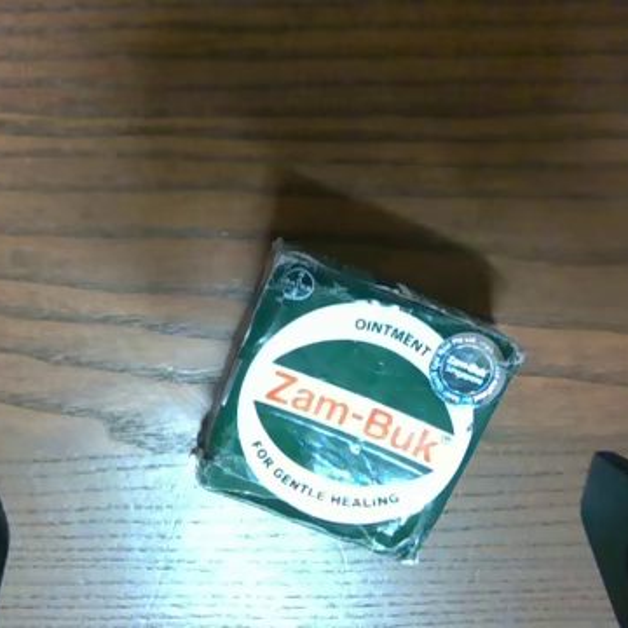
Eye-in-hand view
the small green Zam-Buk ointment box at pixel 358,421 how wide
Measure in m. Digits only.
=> 0.060
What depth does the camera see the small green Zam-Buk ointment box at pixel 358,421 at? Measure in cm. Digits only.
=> 13.6
